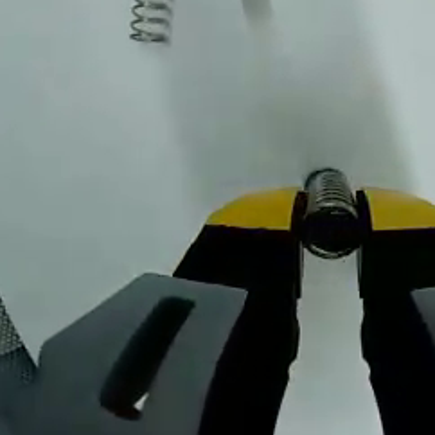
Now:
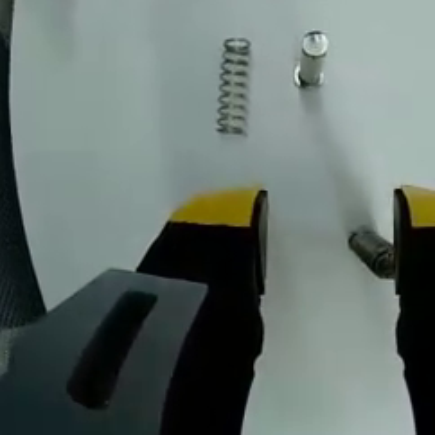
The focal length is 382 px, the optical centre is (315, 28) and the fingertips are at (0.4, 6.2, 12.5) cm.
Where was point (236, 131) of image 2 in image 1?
[156, 38]
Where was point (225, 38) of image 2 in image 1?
out of view
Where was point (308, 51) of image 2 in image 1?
out of view
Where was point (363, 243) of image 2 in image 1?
[318, 189]
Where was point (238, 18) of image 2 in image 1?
out of view
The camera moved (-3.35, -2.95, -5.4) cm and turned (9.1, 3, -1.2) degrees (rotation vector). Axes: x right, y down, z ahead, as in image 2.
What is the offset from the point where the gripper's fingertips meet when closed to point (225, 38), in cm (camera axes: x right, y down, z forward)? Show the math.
Same point in image 1: out of view, so can't triangulate
Estimated depth ≈ 22.1 cm
Right of the camera = (x - centre x) × depth / focal length = (225 - 315) × 22.1 / 382 = -5.2 cm
Down from the camera = (y - centre y) × depth / focal length = (38 - 28) × 22.1 / 382 = 0.6 cm
From the fingertips = (right, down, depth) - fingertips = (-5.2, 0.6, 22.1) - (0.4, 6.2, 12.5) = (-5.6, -5.6, 9.6) cm
If I closed now, would that point be between the fingertips? no
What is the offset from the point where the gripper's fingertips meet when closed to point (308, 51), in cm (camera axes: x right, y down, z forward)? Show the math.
Same point in image 1: out of view, so can't triangulate
Estimated depth ≈ 16.3 cm
Right of the camera = (x - centre x) × depth / focal length = (308 - 315) × 16.3 / 382 = -0.3 cm
Down from the camera = (y - centre y) × depth / focal length = (51 - 28) × 16.3 / 382 = 1.0 cm
From the fingertips = (right, down, depth) - fingertips = (-0.3, 1.0, 16.3) - (0.4, 6.2, 12.5) = (-0.7, -5.2, 3.8) cm
If I closed now, would that point be between the fingertips? no
